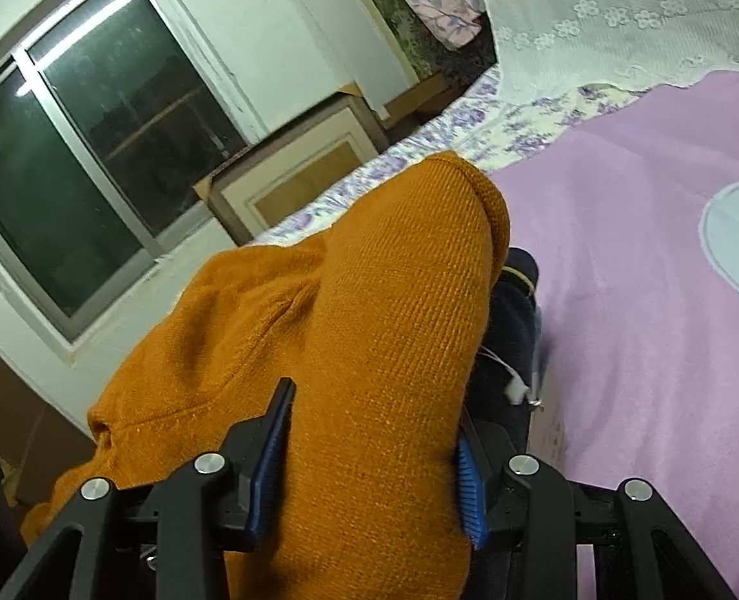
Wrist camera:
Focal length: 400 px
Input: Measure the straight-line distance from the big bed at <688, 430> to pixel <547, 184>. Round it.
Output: My estimate is 32 cm.
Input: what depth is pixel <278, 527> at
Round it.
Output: 8 cm, roughly.
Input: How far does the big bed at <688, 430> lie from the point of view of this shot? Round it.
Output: Somewhere near 17 cm.
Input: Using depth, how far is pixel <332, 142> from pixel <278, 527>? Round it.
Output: roughly 139 cm
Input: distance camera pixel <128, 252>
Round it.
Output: Somewhere near 137 cm.
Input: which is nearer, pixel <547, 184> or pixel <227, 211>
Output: It's pixel <547, 184>.
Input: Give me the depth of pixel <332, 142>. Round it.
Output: 132 cm.
